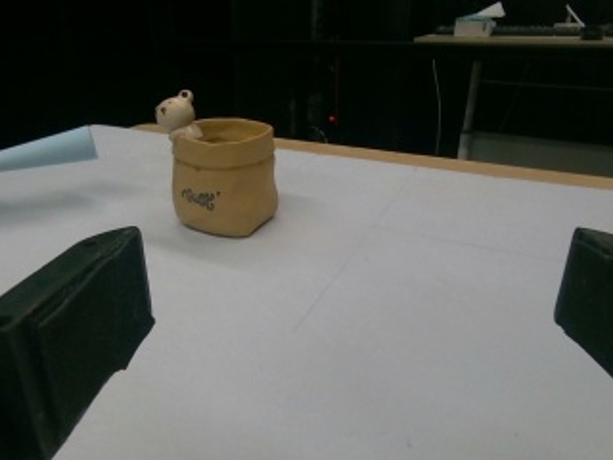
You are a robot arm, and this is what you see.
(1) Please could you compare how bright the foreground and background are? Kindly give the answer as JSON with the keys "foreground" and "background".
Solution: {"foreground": "fairly well lit", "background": "very dark"}
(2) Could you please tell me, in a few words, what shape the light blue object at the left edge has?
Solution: Long and tapered, like a cone
(3) Measure the width of the small tan sack-shaped ceramic pot at (223, 173) from the image. A rough figure will do. Tell me briefly.
Solution: Approximately 76 mm.
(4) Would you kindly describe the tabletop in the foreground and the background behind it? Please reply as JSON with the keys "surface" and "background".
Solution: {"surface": "white covering with a light brown edge at the back", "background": "dark, with another table at the upper right"}
